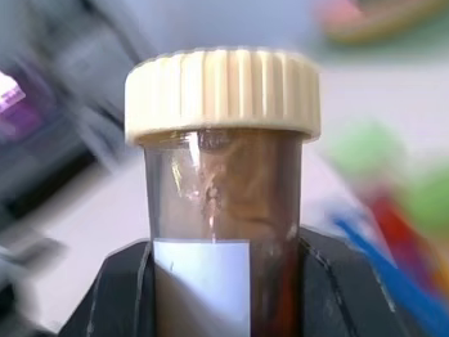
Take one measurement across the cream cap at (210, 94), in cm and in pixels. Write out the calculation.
Physical size ≈ 3.1 cm
Opposite edges: (125, 96), (318, 92)
Size in pixels = √((318 − 125)² + (96 − 92)²) = 193 px
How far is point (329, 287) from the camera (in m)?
0.073
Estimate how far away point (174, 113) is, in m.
0.076
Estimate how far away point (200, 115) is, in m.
0.074
